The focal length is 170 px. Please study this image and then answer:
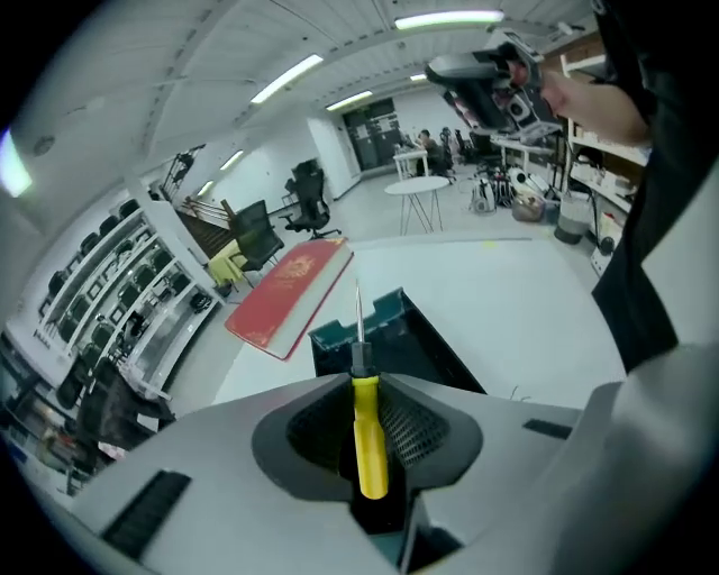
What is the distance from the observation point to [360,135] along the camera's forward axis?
4.61 meters

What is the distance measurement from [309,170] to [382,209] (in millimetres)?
1612

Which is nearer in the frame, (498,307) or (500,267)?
(498,307)

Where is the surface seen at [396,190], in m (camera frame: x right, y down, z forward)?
(0.258, -0.782, 1.200)

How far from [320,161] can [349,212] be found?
203.3 centimetres

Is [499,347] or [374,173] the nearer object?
[499,347]

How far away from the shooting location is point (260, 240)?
164.1 centimetres

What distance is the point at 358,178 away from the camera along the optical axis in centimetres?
559.9

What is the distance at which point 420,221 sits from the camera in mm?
2189

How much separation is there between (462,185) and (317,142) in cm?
370.4

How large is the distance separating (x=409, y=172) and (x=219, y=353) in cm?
549.3

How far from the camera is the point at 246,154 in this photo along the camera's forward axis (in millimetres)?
3541

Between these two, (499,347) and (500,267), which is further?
(500,267)

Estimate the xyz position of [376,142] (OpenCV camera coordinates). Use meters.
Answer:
(0.474, -5.028, 4.660)

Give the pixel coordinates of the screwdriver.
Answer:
[367, 432]

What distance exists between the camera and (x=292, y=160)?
374.4 centimetres

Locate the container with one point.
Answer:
(418, 344)

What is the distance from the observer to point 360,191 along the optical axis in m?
4.48

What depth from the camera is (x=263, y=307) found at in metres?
0.28
